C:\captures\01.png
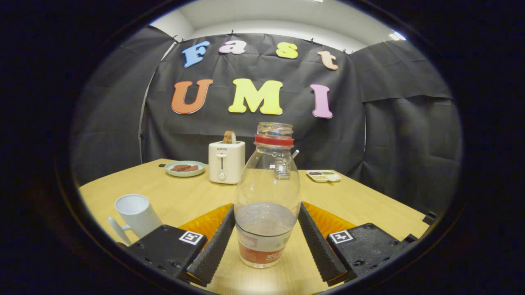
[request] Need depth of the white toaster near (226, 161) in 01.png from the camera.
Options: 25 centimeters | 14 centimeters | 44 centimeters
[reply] 44 centimeters
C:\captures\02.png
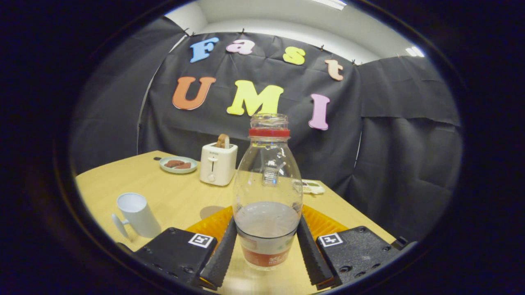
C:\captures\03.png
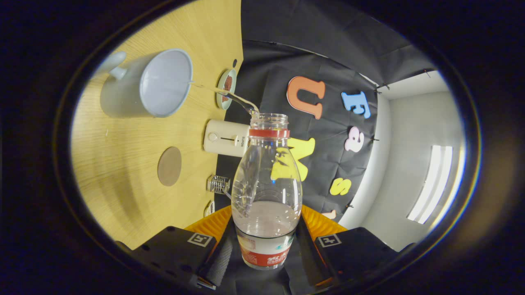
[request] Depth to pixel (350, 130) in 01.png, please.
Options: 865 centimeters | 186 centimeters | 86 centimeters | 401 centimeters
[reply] 86 centimeters
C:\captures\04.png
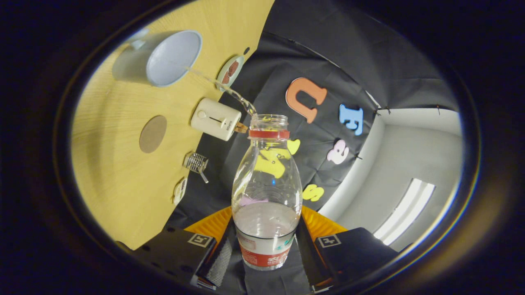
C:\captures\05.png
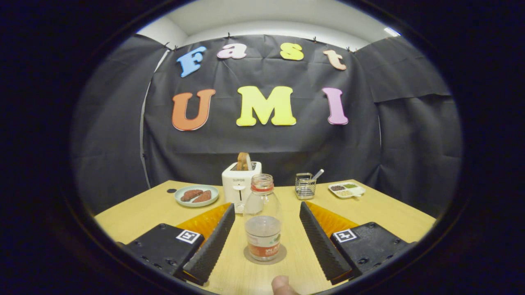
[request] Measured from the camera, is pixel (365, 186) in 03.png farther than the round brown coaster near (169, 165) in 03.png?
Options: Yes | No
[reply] Yes
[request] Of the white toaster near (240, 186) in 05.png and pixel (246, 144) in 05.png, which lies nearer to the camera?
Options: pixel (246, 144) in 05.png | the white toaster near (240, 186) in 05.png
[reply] the white toaster near (240, 186) in 05.png
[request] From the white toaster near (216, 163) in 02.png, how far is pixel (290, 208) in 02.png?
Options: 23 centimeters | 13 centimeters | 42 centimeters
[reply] 42 centimeters
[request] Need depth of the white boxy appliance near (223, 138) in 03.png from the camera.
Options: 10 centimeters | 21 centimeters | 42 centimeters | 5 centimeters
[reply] 42 centimeters
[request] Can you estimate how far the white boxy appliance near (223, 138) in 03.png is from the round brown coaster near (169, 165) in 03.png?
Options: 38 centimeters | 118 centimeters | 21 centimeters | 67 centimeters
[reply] 21 centimeters
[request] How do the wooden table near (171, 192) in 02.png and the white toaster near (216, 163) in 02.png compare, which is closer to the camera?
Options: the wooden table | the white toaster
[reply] the wooden table
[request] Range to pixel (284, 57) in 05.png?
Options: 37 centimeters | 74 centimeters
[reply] 74 centimeters
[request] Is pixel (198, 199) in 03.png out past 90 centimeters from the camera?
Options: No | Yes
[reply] No
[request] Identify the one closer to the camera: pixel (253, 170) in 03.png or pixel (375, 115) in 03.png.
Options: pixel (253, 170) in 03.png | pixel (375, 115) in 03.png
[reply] pixel (253, 170) in 03.png
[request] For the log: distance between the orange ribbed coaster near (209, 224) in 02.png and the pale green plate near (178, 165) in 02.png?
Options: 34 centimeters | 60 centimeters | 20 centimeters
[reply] 60 centimeters
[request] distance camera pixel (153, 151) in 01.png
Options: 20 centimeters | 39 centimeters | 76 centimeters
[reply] 76 centimeters
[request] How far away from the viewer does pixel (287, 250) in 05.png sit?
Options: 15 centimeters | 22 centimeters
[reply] 22 centimeters
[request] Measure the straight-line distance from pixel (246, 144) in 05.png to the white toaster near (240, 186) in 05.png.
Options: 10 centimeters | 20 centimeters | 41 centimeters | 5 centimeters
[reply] 41 centimeters
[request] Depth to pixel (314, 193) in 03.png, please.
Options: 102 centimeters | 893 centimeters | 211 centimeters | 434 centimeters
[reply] 102 centimeters
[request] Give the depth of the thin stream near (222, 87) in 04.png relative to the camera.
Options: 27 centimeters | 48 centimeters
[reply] 48 centimeters
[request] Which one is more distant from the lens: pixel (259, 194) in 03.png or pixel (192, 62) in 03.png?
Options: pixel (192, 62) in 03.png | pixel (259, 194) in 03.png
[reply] pixel (192, 62) in 03.png
